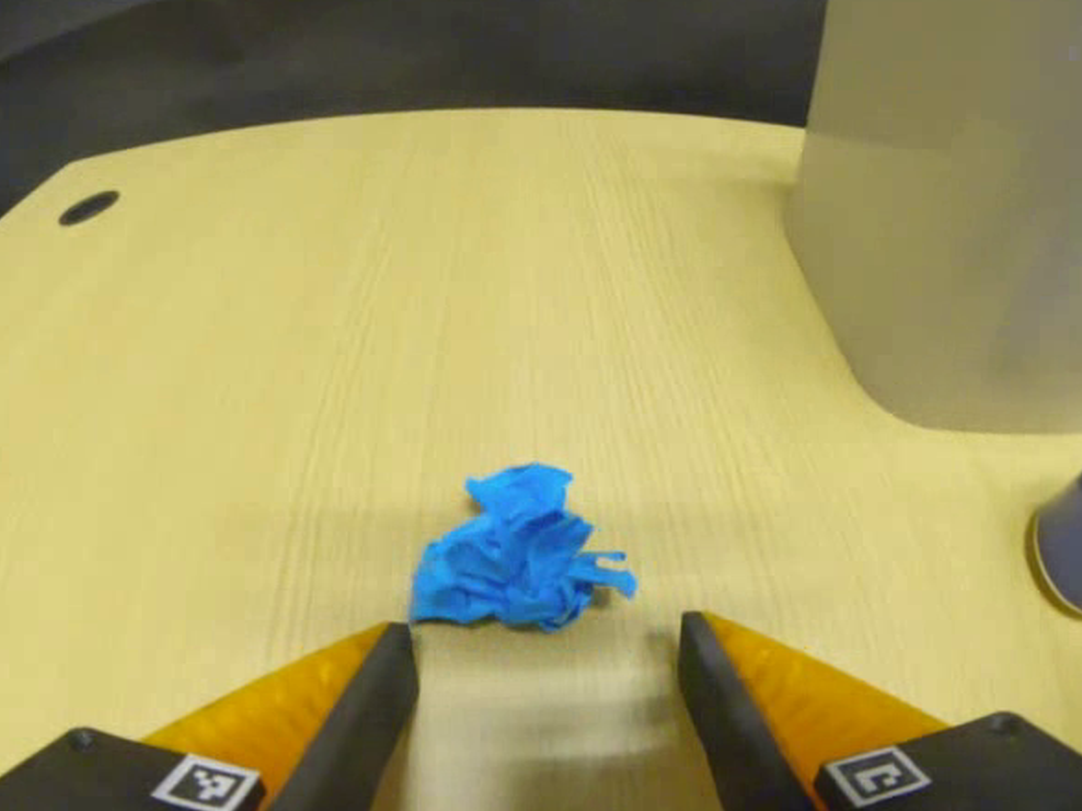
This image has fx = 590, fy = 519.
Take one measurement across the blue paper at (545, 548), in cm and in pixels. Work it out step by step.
Real size ≈ 5.4 cm
Edge pixels: (440, 540), (623, 555)
Apparent size = √((623 - 440)² + (555 - 540)²) = 184 px
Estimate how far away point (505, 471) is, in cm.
18.4
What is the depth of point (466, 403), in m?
0.217
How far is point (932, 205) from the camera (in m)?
0.162
